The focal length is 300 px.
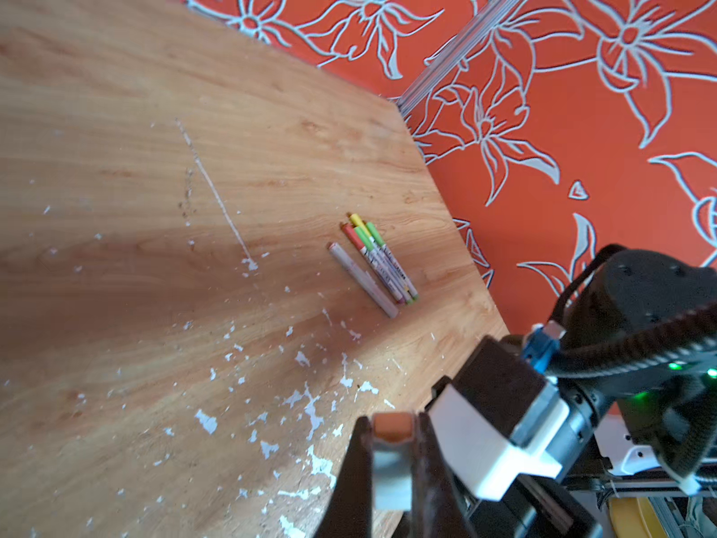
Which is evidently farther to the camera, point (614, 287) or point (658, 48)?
point (658, 48)

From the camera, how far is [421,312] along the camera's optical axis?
19.36 inches

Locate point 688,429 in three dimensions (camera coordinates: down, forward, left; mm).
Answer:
(89, 164, -197)

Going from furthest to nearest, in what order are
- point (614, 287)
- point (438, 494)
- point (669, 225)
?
point (669, 225) → point (614, 287) → point (438, 494)

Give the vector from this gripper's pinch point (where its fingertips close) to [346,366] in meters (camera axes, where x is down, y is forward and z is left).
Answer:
(0.057, 0.263, 0.021)

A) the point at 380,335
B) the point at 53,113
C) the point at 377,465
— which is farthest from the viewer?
the point at 380,335

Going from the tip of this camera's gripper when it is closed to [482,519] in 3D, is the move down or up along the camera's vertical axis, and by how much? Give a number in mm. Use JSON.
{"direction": "down", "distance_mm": 69}

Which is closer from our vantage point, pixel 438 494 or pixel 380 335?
pixel 438 494

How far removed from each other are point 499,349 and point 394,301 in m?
0.345

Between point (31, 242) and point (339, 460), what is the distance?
29.4 centimetres

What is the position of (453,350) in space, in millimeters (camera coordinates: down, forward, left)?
(130, 508, -165)

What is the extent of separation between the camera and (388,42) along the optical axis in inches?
25.44

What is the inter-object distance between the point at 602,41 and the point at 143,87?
31.04 inches

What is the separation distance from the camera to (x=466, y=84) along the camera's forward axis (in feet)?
2.427

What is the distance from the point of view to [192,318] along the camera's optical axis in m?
0.276

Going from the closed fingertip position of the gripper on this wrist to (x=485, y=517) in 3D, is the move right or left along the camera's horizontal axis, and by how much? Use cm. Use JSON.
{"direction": "right", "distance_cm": 5.5}

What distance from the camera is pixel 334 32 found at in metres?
0.579

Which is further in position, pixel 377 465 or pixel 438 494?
pixel 377 465

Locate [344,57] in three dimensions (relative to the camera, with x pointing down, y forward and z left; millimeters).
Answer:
(-423, 637, 27)

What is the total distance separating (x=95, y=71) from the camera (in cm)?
31.1

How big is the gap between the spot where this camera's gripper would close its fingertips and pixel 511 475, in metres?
0.052

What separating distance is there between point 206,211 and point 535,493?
34.3 centimetres

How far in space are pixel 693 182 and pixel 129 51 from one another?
2.888ft

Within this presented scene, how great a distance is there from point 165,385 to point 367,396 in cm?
20.1

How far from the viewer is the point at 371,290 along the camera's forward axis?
427mm

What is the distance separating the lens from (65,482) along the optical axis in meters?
0.200

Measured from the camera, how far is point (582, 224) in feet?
2.042
